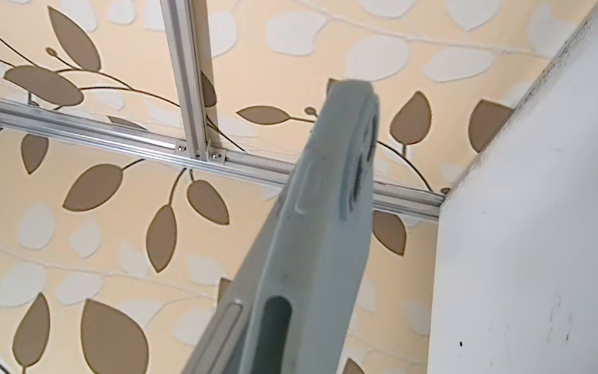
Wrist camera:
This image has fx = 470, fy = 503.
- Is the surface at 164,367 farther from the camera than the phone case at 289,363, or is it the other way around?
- The surface at 164,367 is further away.
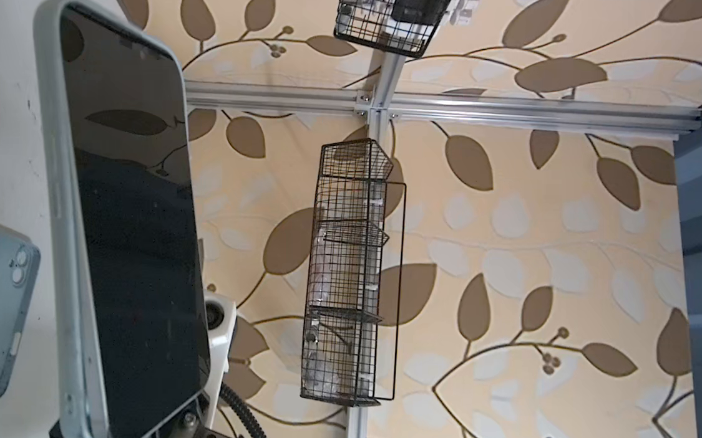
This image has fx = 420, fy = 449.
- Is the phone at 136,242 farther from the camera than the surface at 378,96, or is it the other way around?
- The surface at 378,96 is further away.
